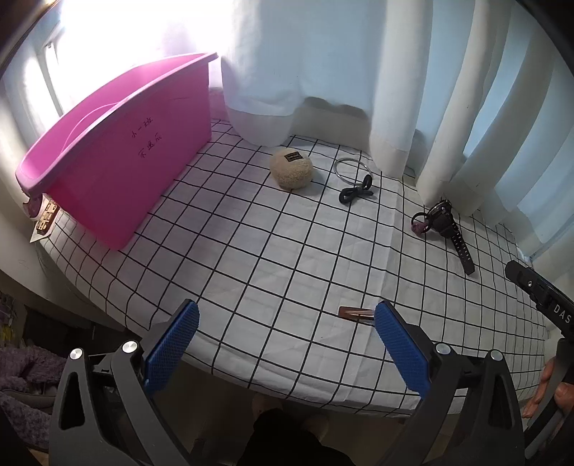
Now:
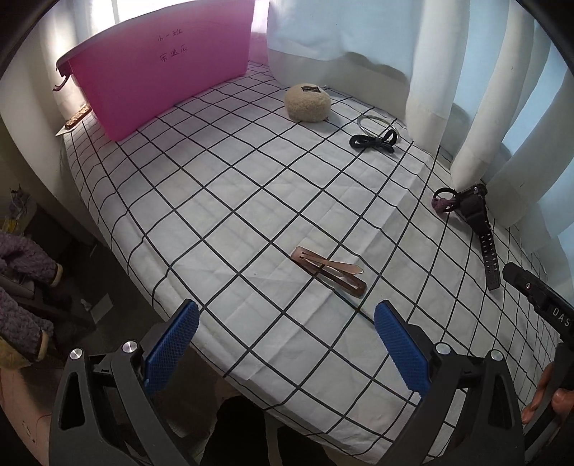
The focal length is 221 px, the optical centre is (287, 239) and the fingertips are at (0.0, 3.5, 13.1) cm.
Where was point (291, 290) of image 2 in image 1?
[348, 336]
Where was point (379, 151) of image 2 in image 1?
[362, 197]
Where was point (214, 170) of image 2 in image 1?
[247, 264]
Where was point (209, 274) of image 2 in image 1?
[291, 350]
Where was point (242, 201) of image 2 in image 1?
[286, 286]
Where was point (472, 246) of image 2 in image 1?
[447, 248]
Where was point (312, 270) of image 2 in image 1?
[355, 318]
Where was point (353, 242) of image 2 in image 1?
[372, 288]
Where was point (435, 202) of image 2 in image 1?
[414, 228]
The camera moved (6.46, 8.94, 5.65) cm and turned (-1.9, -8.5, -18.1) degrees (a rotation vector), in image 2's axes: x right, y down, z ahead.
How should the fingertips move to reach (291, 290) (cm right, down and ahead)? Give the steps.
In image 1: (348, 336)
Lens distortion: too large to triangulate
Estimated depth ≈ 17.4 cm
Right of the camera = (x - centre x) * depth / focal length = (291 - 287) * 17.4 / 221 = 0.3 cm
Down from the camera = (y - centre y) * depth / focal length = (290 - 239) * 17.4 / 221 = 4.0 cm
From the fingertips = (right, down, depth) - fingertips = (0.3, 4.0, 17.4) - (0.0, 3.5, 13.1) = (0.3, 0.5, 4.3) cm
Would closing now pinch that exact spot? no
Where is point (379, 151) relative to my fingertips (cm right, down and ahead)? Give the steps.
In image 1: (362, 197)
Lens distortion: too large to triangulate
Estimated depth ≈ 26.4 cm
Right of the camera ≈ 12.6 cm
Down from the camera ≈ -12.0 cm
From the fingertips = (right, down, depth) - fingertips = (12.6, -12.0, 26.4) - (0.0, 3.5, 13.1) = (12.6, -15.5, 13.3) cm
Would closing now pinch that exact spot? no
